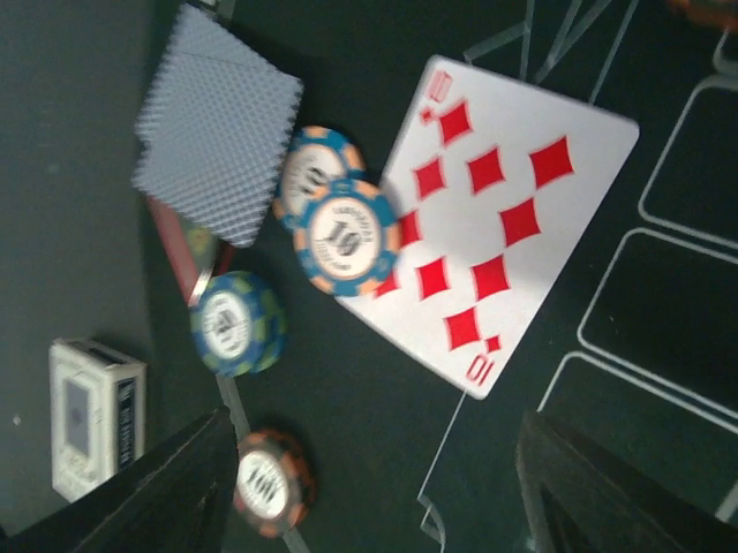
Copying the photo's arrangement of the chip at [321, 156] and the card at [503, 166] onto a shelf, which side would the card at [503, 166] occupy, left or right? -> right
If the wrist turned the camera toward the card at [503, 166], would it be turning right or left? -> right
